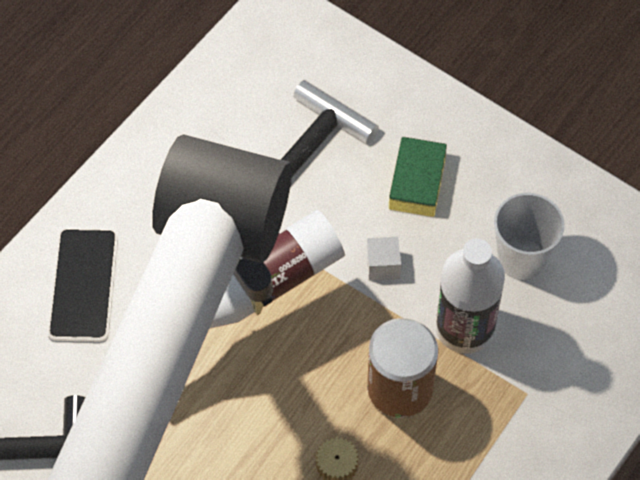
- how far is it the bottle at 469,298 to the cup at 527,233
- approximately 0.2 meters
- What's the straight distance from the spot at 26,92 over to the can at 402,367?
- approximately 1.4 meters
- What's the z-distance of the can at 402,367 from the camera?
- approximately 1.8 meters
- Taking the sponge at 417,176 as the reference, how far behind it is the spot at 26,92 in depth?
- approximately 1.0 meters
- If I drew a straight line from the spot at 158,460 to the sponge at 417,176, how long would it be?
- approximately 0.5 meters
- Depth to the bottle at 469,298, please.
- approximately 1.8 meters
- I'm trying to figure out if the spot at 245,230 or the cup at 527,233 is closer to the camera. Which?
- the spot at 245,230
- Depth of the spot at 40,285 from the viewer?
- approximately 2.0 meters
